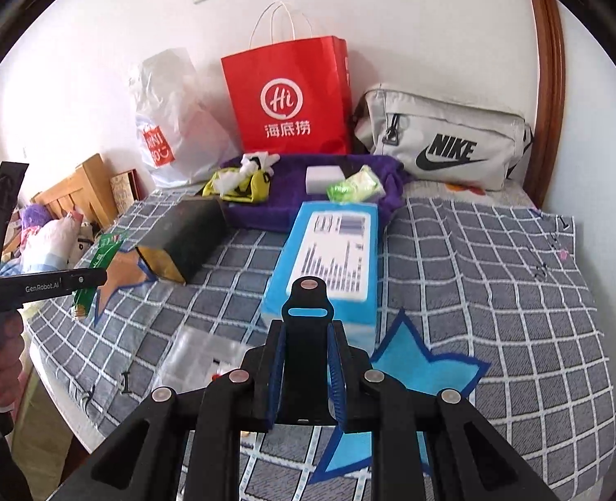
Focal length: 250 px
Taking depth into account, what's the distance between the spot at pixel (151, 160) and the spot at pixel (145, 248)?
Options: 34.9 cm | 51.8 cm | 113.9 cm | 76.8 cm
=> 34.9 cm
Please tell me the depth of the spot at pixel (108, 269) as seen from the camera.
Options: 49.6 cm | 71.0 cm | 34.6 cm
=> 34.6 cm
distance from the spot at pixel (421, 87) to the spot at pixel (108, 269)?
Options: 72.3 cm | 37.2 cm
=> 72.3 cm
